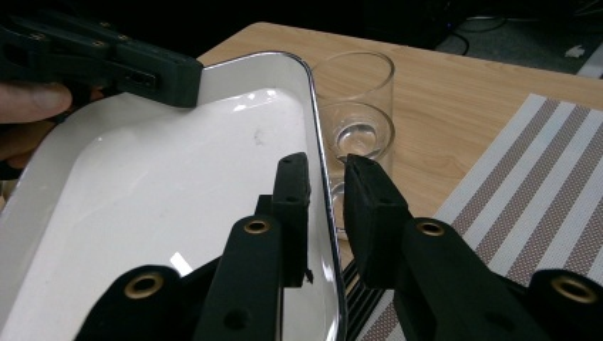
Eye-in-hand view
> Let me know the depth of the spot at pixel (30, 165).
15.8 centimeters
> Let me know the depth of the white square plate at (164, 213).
15.3 centimeters
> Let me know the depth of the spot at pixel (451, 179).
26.1 centimeters
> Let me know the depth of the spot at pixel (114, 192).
16.5 centimeters
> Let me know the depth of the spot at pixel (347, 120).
23.8 centimeters
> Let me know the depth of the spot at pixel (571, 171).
23.9 centimeters
